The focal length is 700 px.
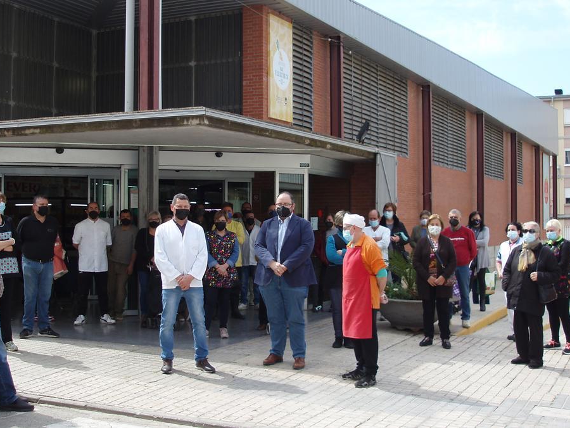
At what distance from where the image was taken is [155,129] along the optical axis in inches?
372

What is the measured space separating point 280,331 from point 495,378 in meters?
2.43

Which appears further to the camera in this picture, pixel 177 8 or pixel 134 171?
pixel 177 8

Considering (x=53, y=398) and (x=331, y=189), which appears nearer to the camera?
(x=53, y=398)

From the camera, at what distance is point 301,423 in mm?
5941

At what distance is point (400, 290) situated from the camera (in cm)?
1061

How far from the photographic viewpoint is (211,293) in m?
9.80

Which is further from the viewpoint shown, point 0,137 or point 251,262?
point 251,262

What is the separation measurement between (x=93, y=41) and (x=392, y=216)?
850 cm

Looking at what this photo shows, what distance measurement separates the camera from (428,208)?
20300 mm

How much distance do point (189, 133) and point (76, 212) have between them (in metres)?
5.16

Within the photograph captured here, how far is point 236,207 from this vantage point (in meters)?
13.7

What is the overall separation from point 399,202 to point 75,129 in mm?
10982

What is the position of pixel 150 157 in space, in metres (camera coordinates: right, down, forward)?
(-2.18, -0.91, 11.28)

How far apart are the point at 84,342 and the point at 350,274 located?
4.02 metres

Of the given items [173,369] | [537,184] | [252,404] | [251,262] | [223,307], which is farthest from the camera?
[537,184]

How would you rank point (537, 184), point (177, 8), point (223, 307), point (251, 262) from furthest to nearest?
point (537, 184), point (177, 8), point (251, 262), point (223, 307)

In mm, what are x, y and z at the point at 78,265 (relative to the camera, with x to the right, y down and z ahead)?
(-3201, 797, 10764)

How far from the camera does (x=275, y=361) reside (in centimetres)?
814

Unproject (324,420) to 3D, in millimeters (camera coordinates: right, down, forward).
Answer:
(337, 1766, 6033)

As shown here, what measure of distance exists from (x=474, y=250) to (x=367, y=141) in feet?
23.9

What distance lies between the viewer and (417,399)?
684cm

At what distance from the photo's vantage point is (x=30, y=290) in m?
9.29
